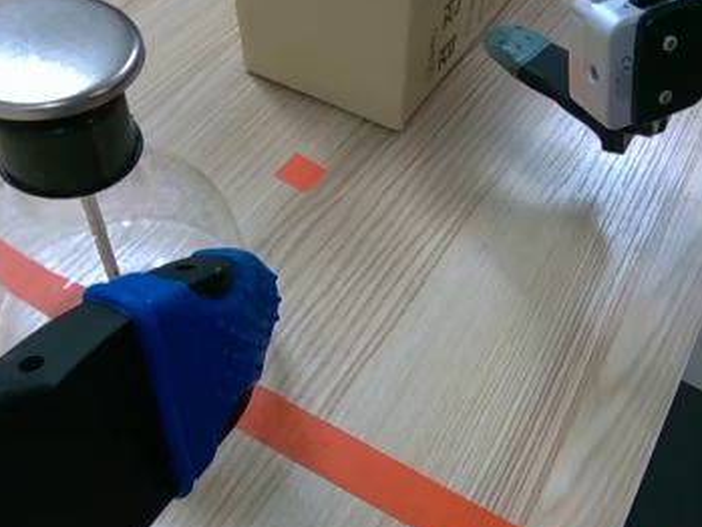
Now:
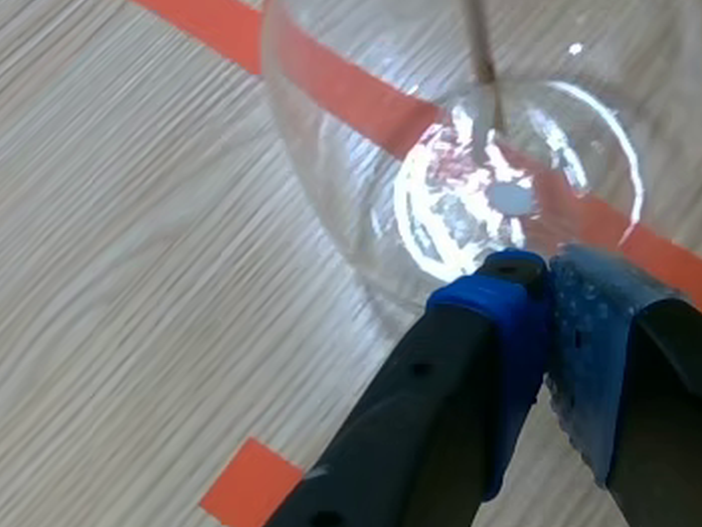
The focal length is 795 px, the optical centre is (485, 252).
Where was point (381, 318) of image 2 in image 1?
hidden
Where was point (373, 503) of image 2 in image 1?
on the gripper
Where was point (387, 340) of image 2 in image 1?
hidden
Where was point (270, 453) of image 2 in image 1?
out of view
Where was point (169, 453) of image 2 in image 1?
out of view
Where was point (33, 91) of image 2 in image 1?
out of view
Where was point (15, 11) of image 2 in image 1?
out of view
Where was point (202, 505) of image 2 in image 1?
out of view
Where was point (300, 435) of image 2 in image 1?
out of view
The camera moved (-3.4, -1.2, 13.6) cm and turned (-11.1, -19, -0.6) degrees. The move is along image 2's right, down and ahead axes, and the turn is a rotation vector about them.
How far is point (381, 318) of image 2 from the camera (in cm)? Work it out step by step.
Same point in image 1: hidden, so can't triangulate
Estimated depth ≈ 20.5 cm
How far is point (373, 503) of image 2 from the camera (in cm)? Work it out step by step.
Same point in image 1: it moves with the camera, so can't triangulate
Estimated depth ≈ 7.0 cm
